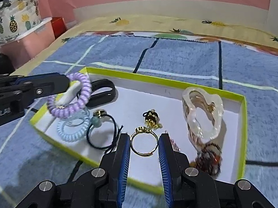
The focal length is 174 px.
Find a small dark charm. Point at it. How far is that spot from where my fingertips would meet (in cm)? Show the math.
Where the fingertips would meet: pixel (144, 144), depth ≈ 12.9 cm
Small dark charm: pixel (152, 118), depth ≈ 22.9 cm
Ahead = object depth − fingertip depth = 22.9 − 12.9 = 10.0 cm
Right of the fingertips ≈ 1.1 cm
Down from the fingertips ≈ -0.7 cm
Total distance = √(ahead² + right² + down²) = √(10.0² + 1.1² + (-0.7)²) = 10.1 cm
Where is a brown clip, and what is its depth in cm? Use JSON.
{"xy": [209, 157], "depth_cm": 16.7}
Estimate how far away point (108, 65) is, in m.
0.35
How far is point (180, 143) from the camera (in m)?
0.21
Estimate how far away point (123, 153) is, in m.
0.10
